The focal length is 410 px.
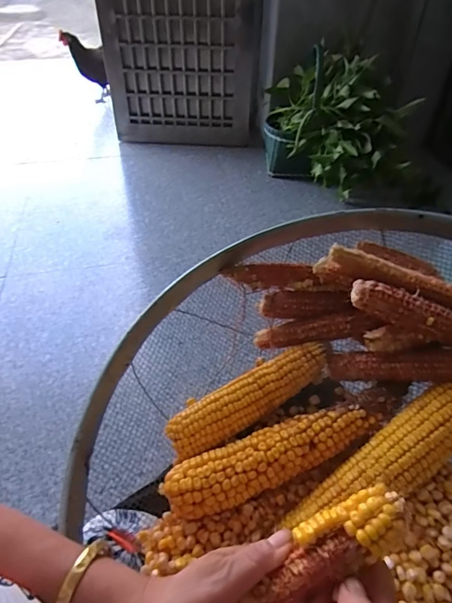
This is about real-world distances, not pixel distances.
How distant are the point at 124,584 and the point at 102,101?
7.776 feet

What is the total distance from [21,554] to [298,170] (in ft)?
5.04

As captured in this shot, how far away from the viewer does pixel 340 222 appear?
17.89 inches

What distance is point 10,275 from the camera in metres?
1.19

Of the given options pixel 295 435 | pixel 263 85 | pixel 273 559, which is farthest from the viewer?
pixel 263 85

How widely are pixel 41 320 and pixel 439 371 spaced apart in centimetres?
96.9

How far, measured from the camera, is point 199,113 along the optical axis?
175.6 centimetres

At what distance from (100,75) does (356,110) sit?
130.8 centimetres

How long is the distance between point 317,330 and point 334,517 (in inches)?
8.28

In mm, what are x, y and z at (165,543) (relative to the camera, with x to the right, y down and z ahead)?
(-54, 218, 371)

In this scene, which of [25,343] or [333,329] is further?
[25,343]

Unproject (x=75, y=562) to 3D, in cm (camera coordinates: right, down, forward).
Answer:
(-10.1, 17.6, 27.7)

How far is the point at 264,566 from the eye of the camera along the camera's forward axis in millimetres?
263

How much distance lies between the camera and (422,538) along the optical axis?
34.1 cm

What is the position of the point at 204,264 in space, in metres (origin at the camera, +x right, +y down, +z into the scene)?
(-0.024, -0.040, 0.454)

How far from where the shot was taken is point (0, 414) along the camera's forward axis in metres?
0.87

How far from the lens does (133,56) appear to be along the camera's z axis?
5.293 ft

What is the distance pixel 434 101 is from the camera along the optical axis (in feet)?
5.48

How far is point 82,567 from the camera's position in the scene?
0.28m

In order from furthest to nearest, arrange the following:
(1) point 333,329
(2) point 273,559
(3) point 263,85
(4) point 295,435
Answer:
(3) point 263,85
(1) point 333,329
(4) point 295,435
(2) point 273,559

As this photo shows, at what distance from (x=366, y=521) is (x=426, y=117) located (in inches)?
71.07

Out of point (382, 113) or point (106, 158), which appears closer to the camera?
point (382, 113)

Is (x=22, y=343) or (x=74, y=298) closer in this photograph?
(x=22, y=343)
